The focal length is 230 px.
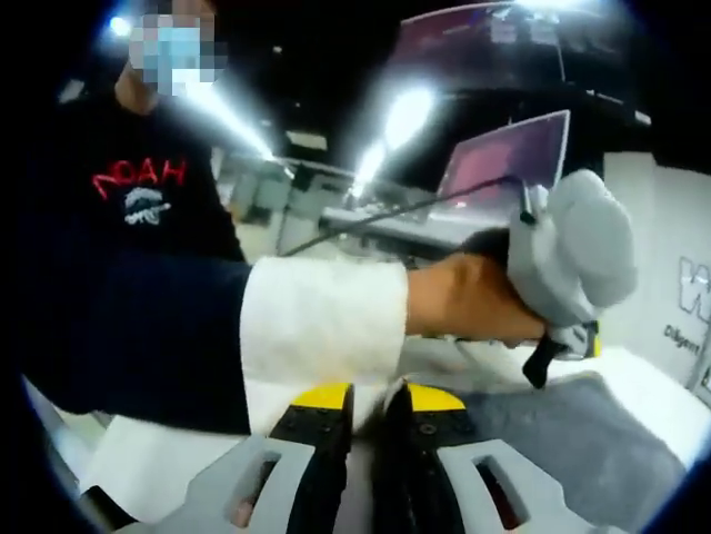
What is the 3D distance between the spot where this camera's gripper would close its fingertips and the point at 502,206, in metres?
0.311

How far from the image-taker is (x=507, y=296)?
0.409 feet

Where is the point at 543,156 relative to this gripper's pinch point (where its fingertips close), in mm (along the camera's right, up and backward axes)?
(238, 224, -107)

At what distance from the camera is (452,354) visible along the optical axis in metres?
0.257

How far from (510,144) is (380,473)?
0.468 metres

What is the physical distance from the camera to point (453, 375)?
210 mm

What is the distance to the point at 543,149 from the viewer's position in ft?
0.768

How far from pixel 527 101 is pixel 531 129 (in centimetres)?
10.7

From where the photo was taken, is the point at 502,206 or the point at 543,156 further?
the point at 502,206

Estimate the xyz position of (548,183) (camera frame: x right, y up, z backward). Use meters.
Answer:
(0.234, 0.120, -0.224)

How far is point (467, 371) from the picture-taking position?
221mm

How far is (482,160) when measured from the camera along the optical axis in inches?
15.47

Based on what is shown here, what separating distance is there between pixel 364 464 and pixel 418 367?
0.129 metres

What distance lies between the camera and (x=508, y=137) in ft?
1.045

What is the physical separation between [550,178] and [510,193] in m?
0.080

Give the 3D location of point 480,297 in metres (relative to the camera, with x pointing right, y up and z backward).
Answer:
(0.065, -0.014, -0.127)

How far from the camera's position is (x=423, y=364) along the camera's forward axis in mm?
223

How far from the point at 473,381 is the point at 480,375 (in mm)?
18

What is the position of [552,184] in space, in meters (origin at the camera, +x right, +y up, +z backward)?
(0.235, 0.116, -0.216)

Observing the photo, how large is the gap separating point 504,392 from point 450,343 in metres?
0.109

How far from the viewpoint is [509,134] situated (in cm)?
31.5
